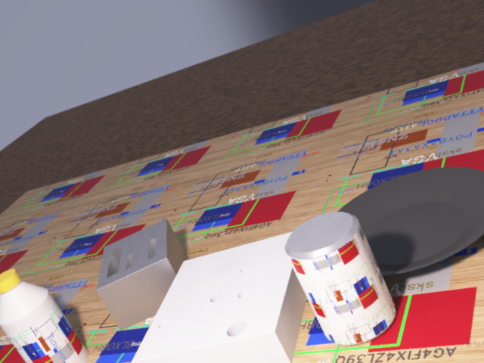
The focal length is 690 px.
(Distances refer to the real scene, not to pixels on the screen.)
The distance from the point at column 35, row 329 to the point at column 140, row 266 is 14 centimeters.
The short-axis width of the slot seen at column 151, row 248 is 1 centimeter.
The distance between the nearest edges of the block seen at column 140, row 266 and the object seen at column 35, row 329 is 5 centimeters.
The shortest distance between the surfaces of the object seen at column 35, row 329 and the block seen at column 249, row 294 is 12 centimeters.
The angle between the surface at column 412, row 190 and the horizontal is 27 degrees.
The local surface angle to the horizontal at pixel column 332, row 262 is 90 degrees.
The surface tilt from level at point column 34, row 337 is 90 degrees.
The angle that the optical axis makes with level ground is 21 degrees.
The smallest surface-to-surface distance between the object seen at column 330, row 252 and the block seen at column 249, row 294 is 3 centimeters.
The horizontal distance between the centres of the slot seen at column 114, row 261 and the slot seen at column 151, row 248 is 6 centimeters.
